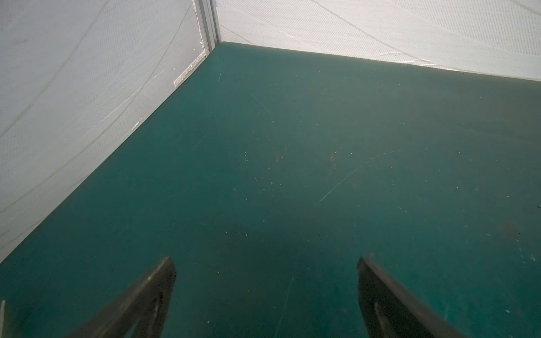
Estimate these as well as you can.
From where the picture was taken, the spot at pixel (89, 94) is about 24.1 centimeters away.
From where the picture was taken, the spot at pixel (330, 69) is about 34.2 centimeters away.
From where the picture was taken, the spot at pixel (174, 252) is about 16.1 centimeters away.
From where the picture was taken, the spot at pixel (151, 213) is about 18.3 centimeters away.
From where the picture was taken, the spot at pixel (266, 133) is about 24.6 centimeters away.
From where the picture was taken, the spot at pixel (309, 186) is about 19.5 centimeters away.
